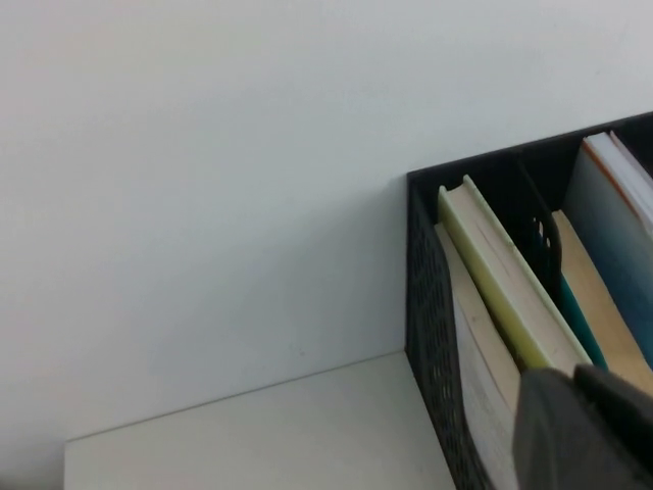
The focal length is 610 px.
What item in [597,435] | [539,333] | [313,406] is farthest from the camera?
[313,406]

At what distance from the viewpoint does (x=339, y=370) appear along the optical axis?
69.7 centimetres

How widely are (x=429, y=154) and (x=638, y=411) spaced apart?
0.381m

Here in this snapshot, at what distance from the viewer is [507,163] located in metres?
0.475

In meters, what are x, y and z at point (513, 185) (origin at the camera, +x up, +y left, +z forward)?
(0.053, -0.148, 0.481)

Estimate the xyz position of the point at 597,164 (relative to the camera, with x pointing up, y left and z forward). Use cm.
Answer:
(6.8, -21.2, 48.0)

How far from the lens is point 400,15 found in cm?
36.4

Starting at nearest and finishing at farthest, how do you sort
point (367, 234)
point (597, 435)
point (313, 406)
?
point (597, 435)
point (367, 234)
point (313, 406)

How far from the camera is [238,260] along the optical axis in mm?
494

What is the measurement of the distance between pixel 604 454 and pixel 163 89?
334mm

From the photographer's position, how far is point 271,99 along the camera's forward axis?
1.265 ft

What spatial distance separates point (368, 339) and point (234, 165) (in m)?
0.295

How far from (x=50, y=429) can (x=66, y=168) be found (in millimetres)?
346

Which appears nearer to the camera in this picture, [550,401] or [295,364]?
[550,401]

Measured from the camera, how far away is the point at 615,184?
1.527 feet

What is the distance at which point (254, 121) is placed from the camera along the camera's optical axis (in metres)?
0.395

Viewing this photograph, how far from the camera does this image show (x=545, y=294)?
391 mm

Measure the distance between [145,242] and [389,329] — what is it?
28.9cm

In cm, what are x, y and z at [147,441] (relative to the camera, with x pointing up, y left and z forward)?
(-20.2, 18.7, 66.3)

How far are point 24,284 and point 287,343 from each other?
0.249m

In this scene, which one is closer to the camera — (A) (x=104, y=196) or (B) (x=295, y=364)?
(A) (x=104, y=196)

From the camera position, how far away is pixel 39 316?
19.20 inches
